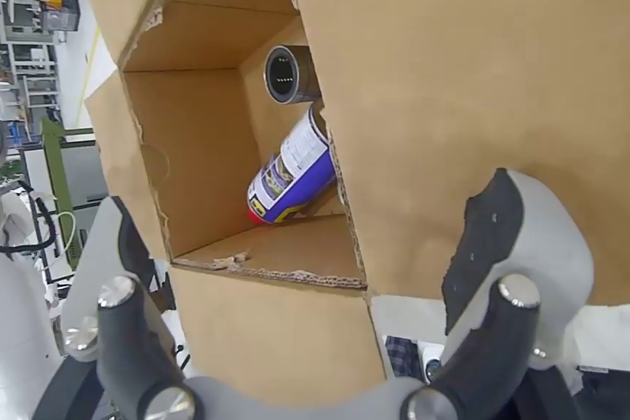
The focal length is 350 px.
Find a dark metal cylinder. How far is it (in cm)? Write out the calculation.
Location: (287, 76)
Edge pixels: (284, 45), (295, 103)
Apparent size = √((295 − 284)² + (103 − 45)²) = 59 px
Actual size ≈ 5.0 cm
Depth = focal length × actual size ÷ apparent size = 350 × 5.0 ÷ 59 = 29.7 cm
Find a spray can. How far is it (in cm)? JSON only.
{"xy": [293, 169], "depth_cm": 33.9}
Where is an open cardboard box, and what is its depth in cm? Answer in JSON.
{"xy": [481, 24], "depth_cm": 11.5}
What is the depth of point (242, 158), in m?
0.47
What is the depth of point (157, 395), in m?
0.06
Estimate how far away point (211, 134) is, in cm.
45.2
